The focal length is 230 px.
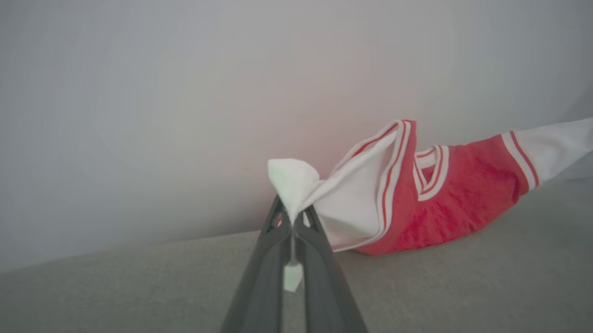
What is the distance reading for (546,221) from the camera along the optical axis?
277 mm

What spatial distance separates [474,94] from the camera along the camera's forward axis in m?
0.319

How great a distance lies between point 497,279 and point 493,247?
4.3 centimetres

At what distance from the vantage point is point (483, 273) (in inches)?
8.36

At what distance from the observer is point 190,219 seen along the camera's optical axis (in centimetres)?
34.0

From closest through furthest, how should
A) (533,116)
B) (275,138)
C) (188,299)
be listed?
(188,299) → (275,138) → (533,116)

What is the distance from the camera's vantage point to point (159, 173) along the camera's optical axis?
0.277m

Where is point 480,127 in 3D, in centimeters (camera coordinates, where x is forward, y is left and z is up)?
(36.6, -30.7, 5.4)

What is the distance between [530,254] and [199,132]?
0.390 m

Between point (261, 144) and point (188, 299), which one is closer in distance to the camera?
point (188, 299)

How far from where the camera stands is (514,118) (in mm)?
372

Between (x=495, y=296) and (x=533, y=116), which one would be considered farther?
(x=533, y=116)

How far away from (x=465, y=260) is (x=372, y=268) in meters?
0.101

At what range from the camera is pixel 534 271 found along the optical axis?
0.704 ft

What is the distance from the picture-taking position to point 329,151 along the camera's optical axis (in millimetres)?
323

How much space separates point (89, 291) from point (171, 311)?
0.082 metres

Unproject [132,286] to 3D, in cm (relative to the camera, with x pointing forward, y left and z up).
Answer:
(19.2, 14.1, -11.1)
